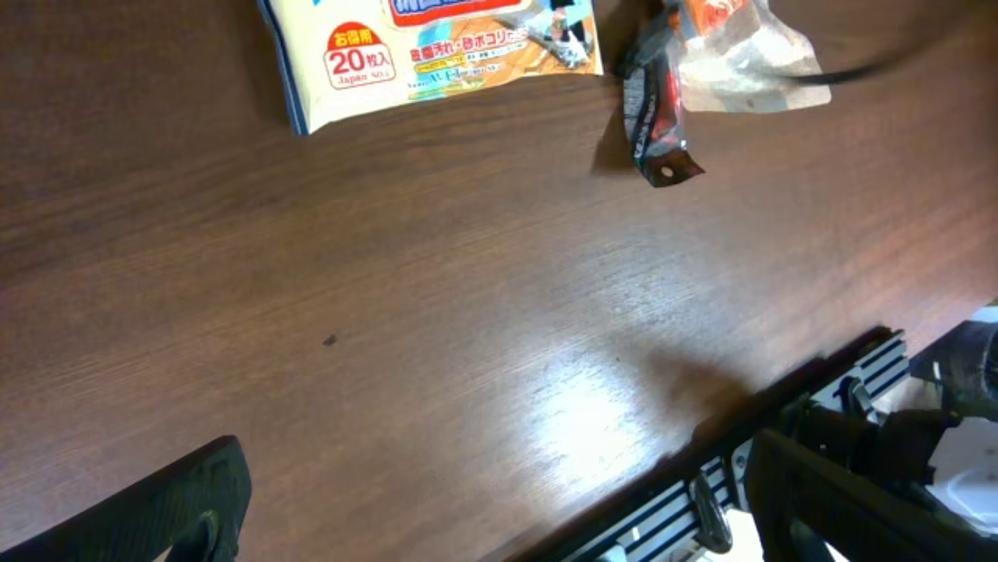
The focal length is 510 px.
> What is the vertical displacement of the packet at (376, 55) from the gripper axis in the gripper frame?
0.061 m up
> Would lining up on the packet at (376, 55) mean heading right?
no
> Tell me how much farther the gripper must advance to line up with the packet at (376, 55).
0.252 m
